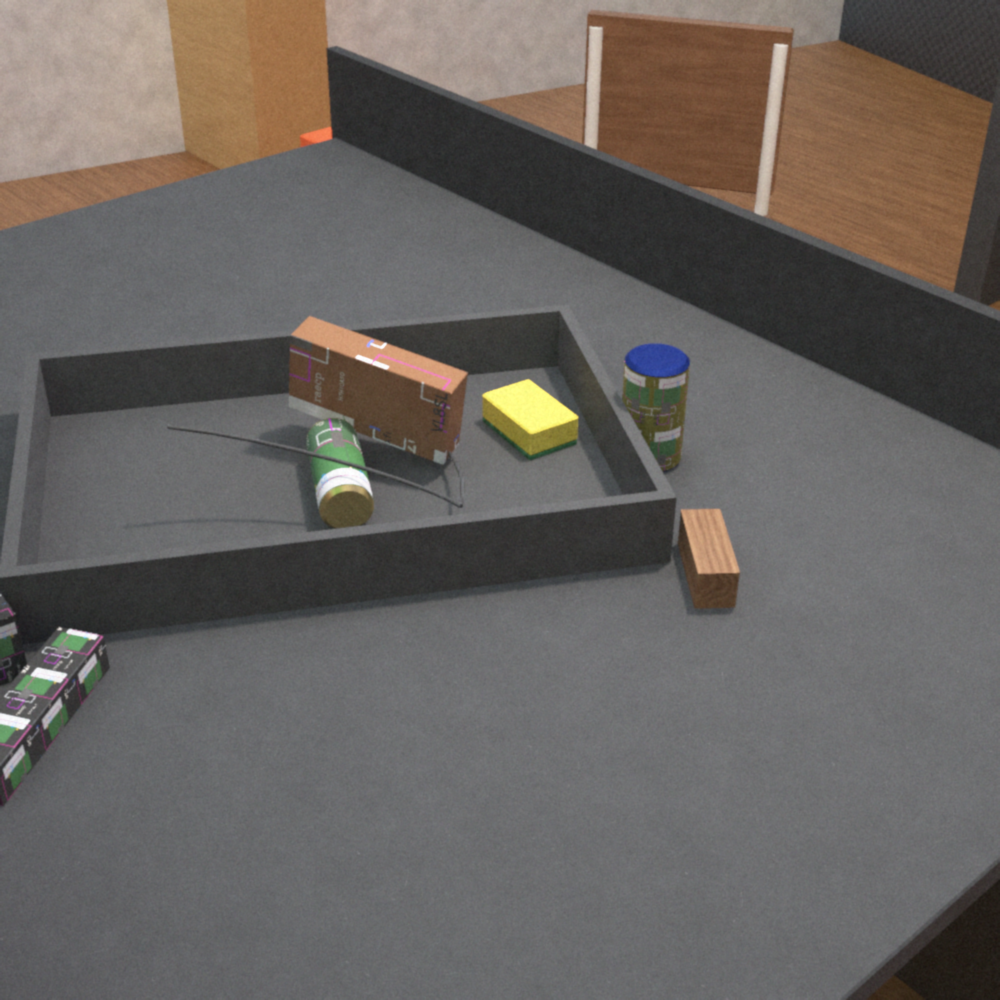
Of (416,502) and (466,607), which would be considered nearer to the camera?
(466,607)

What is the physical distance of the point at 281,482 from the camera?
144.1 cm

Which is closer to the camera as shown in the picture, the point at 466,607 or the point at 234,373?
the point at 466,607

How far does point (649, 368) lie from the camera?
1400 mm

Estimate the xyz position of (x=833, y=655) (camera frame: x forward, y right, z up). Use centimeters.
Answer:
(123.0, 29.1, -13.6)

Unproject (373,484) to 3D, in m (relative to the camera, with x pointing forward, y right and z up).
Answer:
(1.439, -0.129, 0.016)

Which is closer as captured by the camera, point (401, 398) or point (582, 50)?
point (401, 398)

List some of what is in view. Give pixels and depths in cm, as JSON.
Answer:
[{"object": "box", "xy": [376, 389], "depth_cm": 141.8}, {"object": "can", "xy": [337, 479], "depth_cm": 135.2}]

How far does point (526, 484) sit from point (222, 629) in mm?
358

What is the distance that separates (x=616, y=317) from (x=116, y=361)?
0.611m

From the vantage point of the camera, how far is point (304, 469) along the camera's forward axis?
1461 millimetres

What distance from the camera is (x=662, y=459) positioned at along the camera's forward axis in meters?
1.452

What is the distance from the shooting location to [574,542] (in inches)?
51.21

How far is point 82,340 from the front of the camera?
5.565 feet

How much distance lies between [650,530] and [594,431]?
22.8 centimetres

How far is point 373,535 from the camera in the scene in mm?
1248

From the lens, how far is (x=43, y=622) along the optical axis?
4.020ft

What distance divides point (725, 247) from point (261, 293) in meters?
0.588
